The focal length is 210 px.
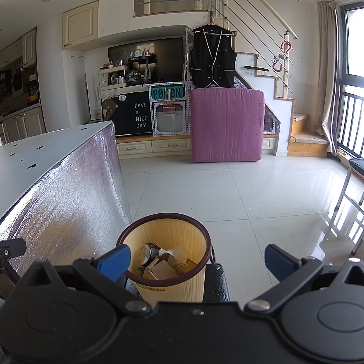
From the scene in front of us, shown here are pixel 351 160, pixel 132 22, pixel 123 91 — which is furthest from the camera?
pixel 123 91

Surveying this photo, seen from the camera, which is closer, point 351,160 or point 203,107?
point 351,160

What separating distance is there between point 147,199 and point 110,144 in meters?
0.976

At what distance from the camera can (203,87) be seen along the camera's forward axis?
195.3 cm

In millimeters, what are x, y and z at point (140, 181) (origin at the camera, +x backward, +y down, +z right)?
(-1924, -6, -389)

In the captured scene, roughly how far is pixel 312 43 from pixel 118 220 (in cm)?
304.6

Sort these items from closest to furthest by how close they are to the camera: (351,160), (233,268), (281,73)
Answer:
(233,268), (351,160), (281,73)

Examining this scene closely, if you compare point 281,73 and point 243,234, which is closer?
point 243,234

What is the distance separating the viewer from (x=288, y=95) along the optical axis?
211.2cm

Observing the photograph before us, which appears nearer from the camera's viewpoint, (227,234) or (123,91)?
(227,234)

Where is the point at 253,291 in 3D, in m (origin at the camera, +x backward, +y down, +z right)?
(-0.874, 0.532, 0.343)

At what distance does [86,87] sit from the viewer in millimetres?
2435

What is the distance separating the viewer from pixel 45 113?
2.166m

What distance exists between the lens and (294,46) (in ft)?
6.583

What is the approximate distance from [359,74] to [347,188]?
4.811 feet

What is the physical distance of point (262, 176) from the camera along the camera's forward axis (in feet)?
6.156

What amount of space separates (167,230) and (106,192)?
0.238m

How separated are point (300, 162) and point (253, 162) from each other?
57.8cm

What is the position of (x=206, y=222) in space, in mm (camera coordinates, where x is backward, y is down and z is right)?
(-1368, 270, 158)

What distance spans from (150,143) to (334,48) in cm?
264.1

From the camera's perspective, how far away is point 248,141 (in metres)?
2.043

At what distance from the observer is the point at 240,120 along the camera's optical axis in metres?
1.957

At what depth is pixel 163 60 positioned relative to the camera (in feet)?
7.429
